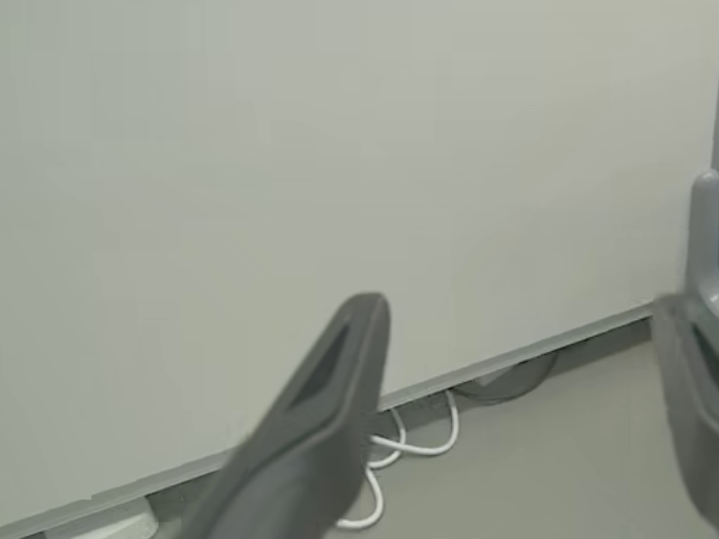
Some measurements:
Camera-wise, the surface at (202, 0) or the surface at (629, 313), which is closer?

Pretty sure it's the surface at (202, 0).

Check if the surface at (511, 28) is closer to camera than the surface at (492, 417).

Yes

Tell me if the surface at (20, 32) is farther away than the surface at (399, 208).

No

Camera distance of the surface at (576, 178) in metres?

Roughly 0.699 metres from the viewpoint.

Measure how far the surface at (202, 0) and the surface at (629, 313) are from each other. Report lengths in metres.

I'd say 0.574 metres.

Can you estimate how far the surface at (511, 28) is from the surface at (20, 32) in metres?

approx 0.376 metres

